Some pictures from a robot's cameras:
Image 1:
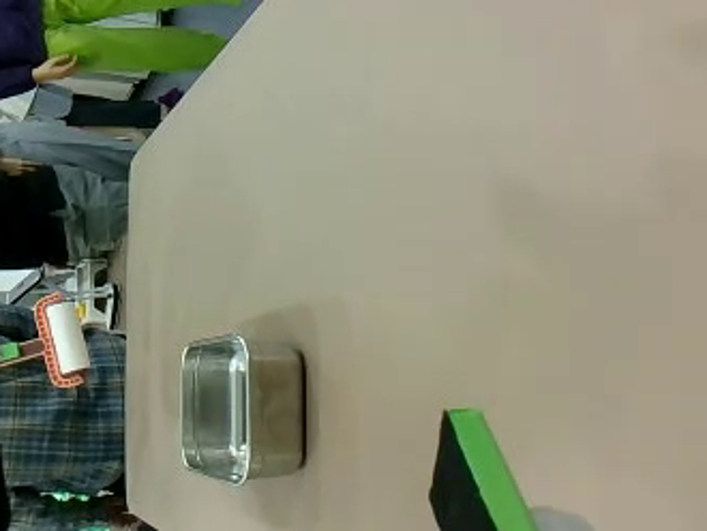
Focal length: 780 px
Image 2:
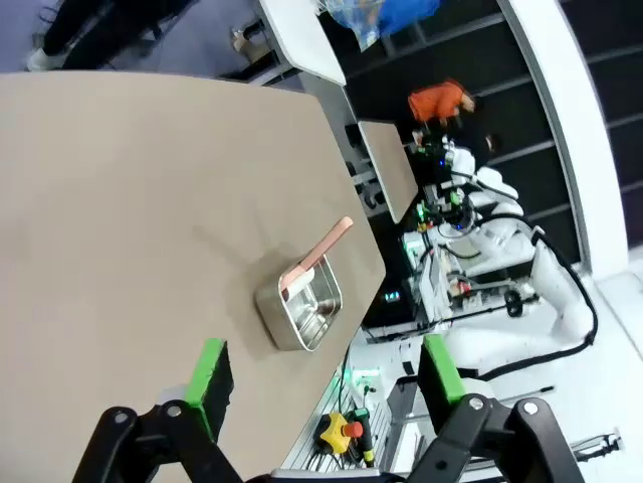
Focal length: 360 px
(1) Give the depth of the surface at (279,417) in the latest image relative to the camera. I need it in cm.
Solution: 49.9
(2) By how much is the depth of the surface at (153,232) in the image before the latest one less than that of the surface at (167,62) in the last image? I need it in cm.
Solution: 63.7
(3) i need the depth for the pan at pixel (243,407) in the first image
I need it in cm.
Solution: 62.5
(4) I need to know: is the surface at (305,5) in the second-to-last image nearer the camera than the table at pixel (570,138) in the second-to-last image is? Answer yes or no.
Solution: no
